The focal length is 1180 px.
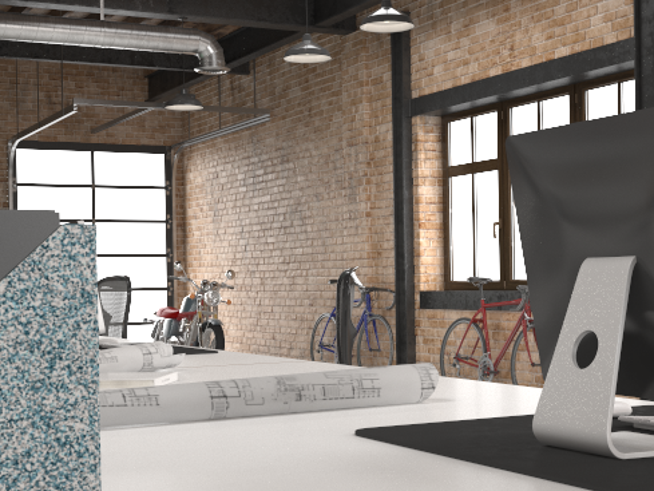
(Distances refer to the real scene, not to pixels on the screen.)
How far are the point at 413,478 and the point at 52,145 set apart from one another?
1513cm

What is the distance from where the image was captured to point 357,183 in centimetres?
1209

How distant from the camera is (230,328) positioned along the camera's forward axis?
15.3m

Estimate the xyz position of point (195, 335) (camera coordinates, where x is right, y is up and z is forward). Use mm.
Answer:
(-1483, -1016, 13388)

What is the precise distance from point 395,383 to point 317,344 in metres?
10.7

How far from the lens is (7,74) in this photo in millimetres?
15832

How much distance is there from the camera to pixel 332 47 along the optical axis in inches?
500

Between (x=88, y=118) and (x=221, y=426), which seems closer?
(x=221, y=426)

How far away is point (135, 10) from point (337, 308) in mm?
6672

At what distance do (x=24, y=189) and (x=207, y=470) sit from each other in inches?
583

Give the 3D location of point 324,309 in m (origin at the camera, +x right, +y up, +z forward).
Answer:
(-0.03, -0.70, 12.89)

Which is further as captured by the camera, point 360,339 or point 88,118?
point 88,118

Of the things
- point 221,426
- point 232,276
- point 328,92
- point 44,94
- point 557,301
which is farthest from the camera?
point 44,94

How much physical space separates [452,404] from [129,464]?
2.98 feet

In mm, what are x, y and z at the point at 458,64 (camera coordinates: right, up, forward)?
(1160, 1595, 10536)

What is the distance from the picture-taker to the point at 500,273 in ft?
34.1

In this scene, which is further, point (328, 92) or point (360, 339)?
point (328, 92)

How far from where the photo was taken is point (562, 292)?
6.03 feet

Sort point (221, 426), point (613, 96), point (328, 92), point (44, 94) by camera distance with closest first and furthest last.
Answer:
point (221, 426), point (613, 96), point (328, 92), point (44, 94)

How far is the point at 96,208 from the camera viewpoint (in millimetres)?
16330

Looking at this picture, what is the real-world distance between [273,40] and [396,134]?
2274 mm

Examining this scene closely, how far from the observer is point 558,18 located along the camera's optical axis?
30.4 feet

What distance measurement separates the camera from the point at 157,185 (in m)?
16.7
